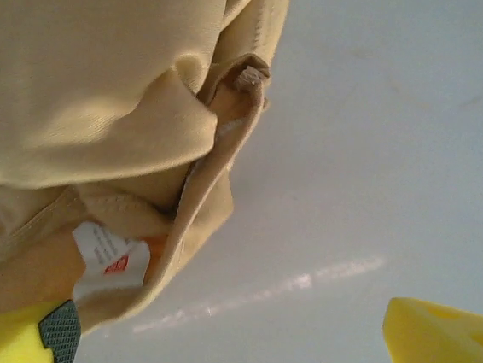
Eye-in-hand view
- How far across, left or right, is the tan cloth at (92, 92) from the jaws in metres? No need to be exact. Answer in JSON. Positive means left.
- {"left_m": 0.03}
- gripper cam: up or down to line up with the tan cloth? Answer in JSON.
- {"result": "up"}
